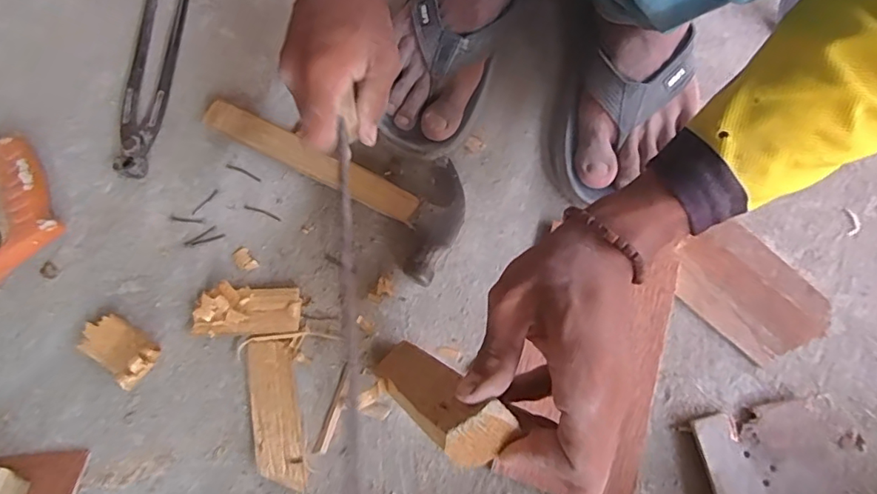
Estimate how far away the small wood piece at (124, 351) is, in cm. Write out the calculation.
Edges: (87, 321), (146, 374)
Real size ≈ 6.3 cm
Size in pixels = √((146 - 87)² + (374 - 321)²) = 79 px
Focal length ≈ 510 px
Depth = focal length × real size / size in pixels = 510 × 6.3 / 79 = 40.7 cm
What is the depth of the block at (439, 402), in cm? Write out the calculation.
Edges: (394, 344), (497, 454)
Real size ≈ 9.3 cm
Size in pixels = √((497 - 394)² + (454 - 344)²) = 151 px
Depth = focal length × real size / size in pixels = 510 × 9.3 / 151 = 31.4 cm
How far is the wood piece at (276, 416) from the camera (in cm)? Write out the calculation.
Edges: (269, 340), (286, 487)
Real size ≈ 11.3 cm
Size in pixels = √((286 - 269)² + (487 - 340)²) = 148 px
Depth = focal length × real size / size in pixels = 510 × 11.3 / 148 = 38.9 cm
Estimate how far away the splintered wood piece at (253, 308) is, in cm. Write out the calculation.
Edges: (193, 308), (301, 308)
Real size ≈ 8.7 cm
Size in pixels = 301 - 193 = 108 px
Depth = focal length × real size / size in pixels = 510 × 8.7 / 108 = 41.1 cm
